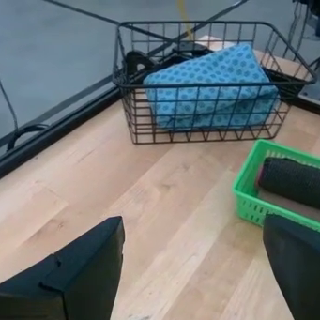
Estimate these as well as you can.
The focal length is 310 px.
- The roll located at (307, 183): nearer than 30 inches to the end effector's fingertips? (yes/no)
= Yes.
